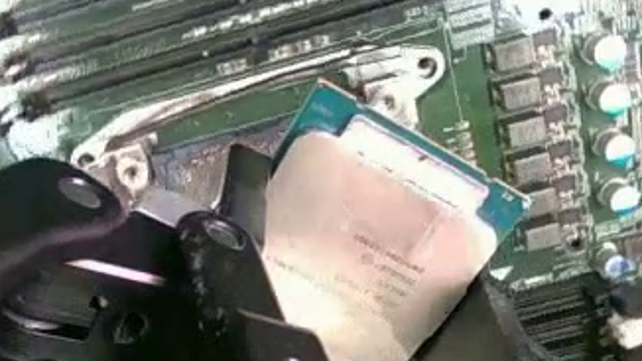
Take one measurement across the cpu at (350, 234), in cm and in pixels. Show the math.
Physical size ≈ 4.1 cm
Edge pixels: (268, 186), (460, 299)
Size in pixels = sqrt((460 - 268)^2 + (299 - 186)^2) = 223 px
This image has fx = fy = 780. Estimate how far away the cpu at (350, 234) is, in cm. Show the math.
Depth = focal length * physical size / size in pixels = 780 * 4.1 / 223 = 14.3 cm
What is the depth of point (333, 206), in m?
0.142
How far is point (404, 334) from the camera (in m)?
0.150
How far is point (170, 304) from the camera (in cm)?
10.9
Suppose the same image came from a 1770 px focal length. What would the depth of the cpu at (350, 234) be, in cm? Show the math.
Depth = focal length * physical size / size in pixels = 1770 * 4.1 / 223 = 32.5 cm
